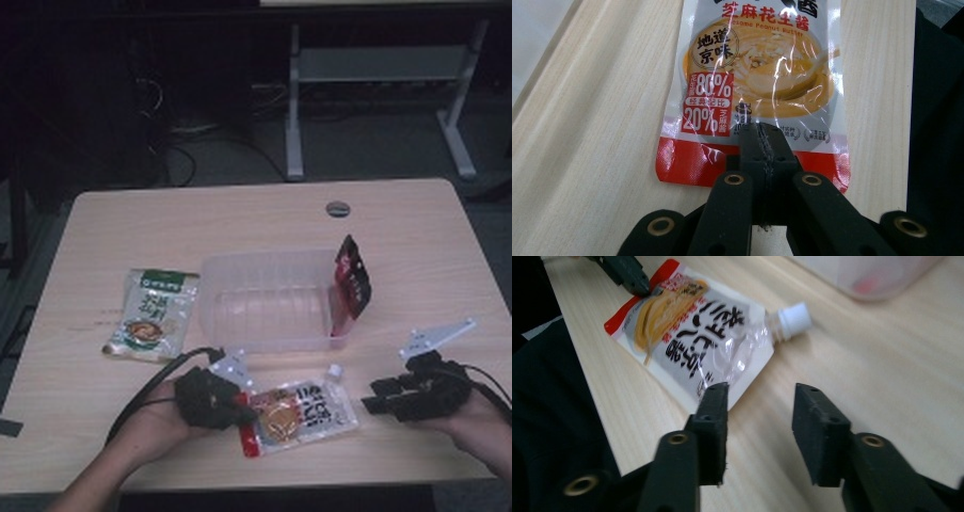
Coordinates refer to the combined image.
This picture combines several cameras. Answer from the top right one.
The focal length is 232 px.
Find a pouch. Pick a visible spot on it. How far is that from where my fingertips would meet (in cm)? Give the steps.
Where the fingertips would meet: at (758, 144), depth ≈ 11.4 cm
Pouch: at (758, 80), depth ≈ 11.1 cm
Ahead = object depth - fingertip depth = 11.1 - 11.4 = -0.3 cm
Right of the fingertips ≈ 0.0 cm
Down from the fingertips ≈ -3.0 cm
Distance = √(ahead² + right² + down²) = √((-0.3)² + 0.0² + (-3.0)²) = 3.0 cm
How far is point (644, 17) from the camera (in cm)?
12.9
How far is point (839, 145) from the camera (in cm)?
11.8
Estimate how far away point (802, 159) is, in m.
0.11
